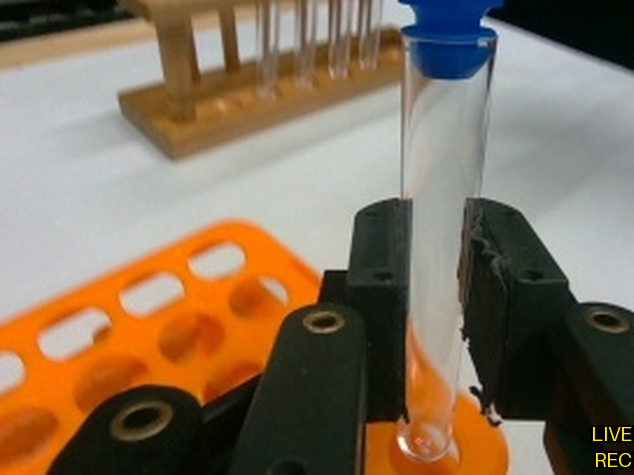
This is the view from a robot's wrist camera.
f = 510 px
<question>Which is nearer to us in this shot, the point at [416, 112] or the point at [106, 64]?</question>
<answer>the point at [416, 112]</answer>
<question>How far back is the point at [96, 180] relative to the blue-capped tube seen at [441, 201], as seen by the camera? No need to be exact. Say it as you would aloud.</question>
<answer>eight inches</answer>
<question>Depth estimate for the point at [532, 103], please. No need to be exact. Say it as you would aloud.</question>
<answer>fourteen inches</answer>
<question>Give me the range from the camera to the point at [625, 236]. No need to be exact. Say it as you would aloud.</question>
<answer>ten inches</answer>
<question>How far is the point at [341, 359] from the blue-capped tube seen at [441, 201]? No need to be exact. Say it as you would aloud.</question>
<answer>one inch</answer>
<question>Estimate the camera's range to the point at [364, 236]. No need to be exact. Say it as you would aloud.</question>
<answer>four inches</answer>
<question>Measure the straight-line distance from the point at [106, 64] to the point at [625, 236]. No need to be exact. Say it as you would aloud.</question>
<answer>fifteen inches</answer>
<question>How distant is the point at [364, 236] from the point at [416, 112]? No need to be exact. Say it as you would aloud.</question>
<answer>one inch</answer>
